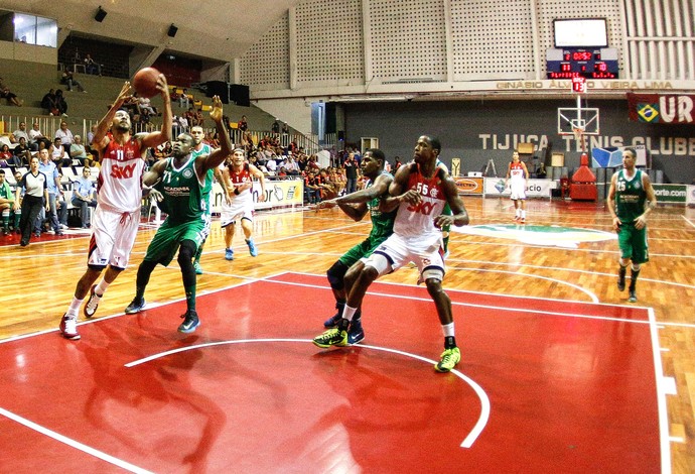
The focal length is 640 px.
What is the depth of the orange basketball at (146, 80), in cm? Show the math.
Opposite edges: (146, 67), (146, 98)
Physical size ≈ 25.3 cm
Apparent size = 98 − 67 = 31 px
Distance from the camera = focal length × physical size / apparent size = 640 × 25.3 / 31 = 522.3 cm
